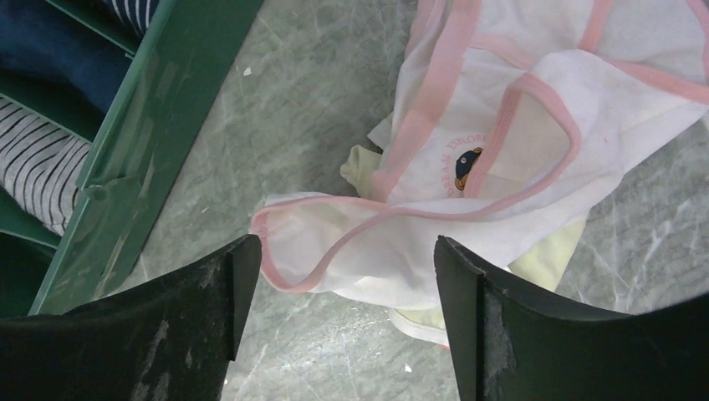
Query: Pulling the garment near (x=43, y=152) to centre it in the picture: is the trailing edge its right or left side?
Options: left | right
Result: left
Query: Which half of the frame is the worse place to drop a tool that must not touch the part of the cloth near (x=559, y=83), right or left?
Options: right | left
Result: right
